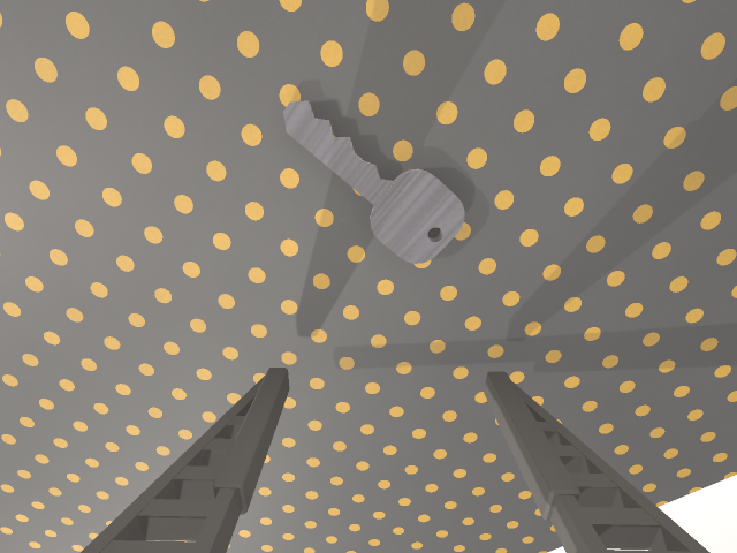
How far is it from the point at x=177, y=23 over to the key located at x=392, y=201? (in cm)
6.1cm
Say the depth of the key located at x=392, y=201. (in cm)
8.2cm
Is the distance from the camera to the point at x=716, y=51 smaller than the distance from the camera to the point at x=207, y=348? True or false?
True
Compute the depth of the point at x=177, y=23 in camera coordinates. (in cm)
7.1cm
